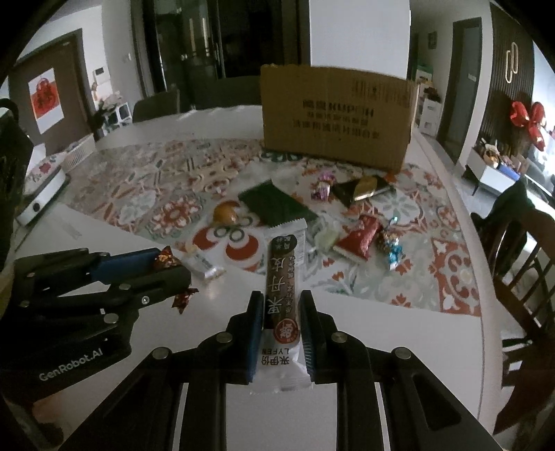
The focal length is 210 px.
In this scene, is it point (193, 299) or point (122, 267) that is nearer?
point (122, 267)

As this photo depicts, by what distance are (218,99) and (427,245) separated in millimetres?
821

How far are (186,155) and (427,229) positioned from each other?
431 mm

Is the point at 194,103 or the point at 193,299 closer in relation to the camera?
the point at 193,299

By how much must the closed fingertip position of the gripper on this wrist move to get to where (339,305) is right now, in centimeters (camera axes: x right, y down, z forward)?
(4.7, 1.9, 3.8)

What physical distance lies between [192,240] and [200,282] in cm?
5.8

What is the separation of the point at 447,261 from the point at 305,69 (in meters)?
0.302

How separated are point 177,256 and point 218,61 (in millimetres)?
1691

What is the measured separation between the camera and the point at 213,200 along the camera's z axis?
10.57 inches

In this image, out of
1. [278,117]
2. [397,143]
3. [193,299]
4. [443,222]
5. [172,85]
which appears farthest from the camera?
[172,85]

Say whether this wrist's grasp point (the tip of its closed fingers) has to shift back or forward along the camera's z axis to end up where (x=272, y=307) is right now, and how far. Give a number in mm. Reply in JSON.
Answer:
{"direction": "back", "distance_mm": 26}

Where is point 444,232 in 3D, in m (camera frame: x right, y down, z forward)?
(0.208, -0.008, 0.213)

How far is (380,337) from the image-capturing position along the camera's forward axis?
0.477ft

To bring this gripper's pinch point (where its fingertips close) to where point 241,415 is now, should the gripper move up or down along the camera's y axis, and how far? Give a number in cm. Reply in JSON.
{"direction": "down", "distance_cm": 8.8}

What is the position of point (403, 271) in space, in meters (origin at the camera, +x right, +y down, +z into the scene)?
(0.120, 0.031, 0.184)

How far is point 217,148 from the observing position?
384 millimetres

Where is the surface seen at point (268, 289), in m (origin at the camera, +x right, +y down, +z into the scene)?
(-0.007, 0.027, 0.112)

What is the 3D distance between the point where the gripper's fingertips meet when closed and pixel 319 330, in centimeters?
5.0

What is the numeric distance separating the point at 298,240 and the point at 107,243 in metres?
0.270

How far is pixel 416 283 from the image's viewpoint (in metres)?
0.173

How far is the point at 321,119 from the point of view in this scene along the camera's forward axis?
0.899 feet

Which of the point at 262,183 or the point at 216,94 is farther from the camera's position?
the point at 216,94

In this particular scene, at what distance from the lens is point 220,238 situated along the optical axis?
223mm

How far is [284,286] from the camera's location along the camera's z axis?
0.112 metres

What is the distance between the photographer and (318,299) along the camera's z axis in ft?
0.567

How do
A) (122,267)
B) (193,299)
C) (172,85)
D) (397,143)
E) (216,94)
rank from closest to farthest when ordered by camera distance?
(122,267) → (193,299) → (397,143) → (216,94) → (172,85)

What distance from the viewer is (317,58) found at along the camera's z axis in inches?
36.92
